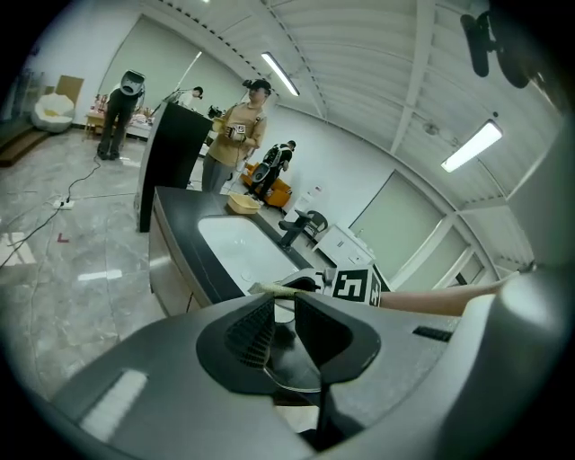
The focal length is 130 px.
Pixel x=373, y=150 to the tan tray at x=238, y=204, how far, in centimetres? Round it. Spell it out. Three hundred fifty-seven centimetres.
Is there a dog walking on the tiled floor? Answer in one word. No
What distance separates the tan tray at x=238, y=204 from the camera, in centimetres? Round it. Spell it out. Sixty-one centimetres.
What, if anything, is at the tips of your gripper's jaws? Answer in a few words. A pale yellowish object
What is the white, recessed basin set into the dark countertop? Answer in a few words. A sink
